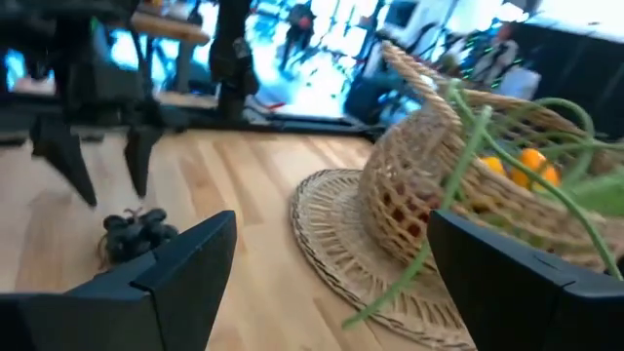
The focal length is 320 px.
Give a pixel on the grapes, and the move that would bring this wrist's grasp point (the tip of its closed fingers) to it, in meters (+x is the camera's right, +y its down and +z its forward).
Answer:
(136, 231), offset (-0.179, 0.034, 0.194)

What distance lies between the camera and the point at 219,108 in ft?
2.103

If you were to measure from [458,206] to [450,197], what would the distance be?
0.056 ft

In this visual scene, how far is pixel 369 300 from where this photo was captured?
0.367 metres

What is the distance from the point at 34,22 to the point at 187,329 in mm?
350

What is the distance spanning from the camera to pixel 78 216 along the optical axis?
0.355 meters

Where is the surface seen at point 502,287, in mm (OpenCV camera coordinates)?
(45, 26, 75)

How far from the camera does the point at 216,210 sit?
0.434 metres

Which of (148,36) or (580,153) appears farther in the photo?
(148,36)

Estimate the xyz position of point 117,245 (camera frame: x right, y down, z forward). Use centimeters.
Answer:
(-18.4, 6.5, 29.8)

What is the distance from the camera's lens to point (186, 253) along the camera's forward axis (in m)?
0.074

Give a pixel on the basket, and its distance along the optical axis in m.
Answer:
(458, 195), 0.318 m

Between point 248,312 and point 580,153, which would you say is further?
point 580,153

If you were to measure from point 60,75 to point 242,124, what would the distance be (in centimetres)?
36.2

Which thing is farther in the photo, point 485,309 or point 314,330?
point 314,330

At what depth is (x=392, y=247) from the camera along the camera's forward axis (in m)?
0.409

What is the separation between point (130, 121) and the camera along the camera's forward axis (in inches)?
13.66

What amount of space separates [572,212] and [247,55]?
522 millimetres

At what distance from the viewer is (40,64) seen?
0.997ft
